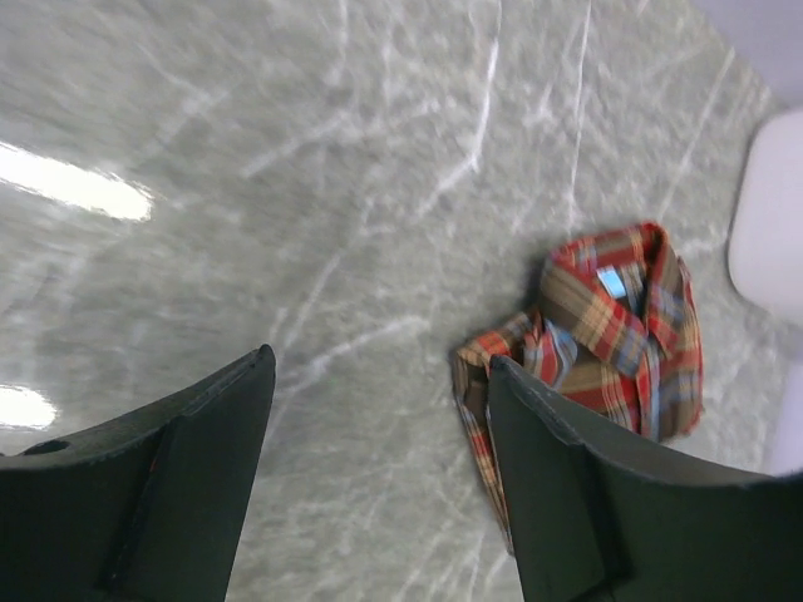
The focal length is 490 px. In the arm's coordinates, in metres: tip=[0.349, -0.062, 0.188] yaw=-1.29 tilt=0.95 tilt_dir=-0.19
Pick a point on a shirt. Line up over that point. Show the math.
Shirt: at (609, 335)
Spot straight below the gripper: (236, 315)
Offset right in the picture ≈ 0.267 m
Offset up in the picture ≈ -0.021 m
Picture right, in the arm's axes = (cos(yaw), sin(yaw)) = (cos(-1.29), sin(-1.29)) = (0.277, -0.961)
Picture up, in the arm's axes = (-sin(yaw), cos(yaw)) = (0.961, 0.277)
Move = offset right × picture right + offset up × picture up = 0.267 × (0.277, -0.961) + (-0.021) × (0.961, 0.277) = (0.054, -0.262) m
New position = tip + move = (0.349, -0.062) + (0.054, -0.262) = (0.403, -0.324) m
Distance to move = √(0.054² + (-0.262)²) = 0.268 m
Lined up to begin with (within 0.02 m)? 0.268 ≥ 0.02, so no
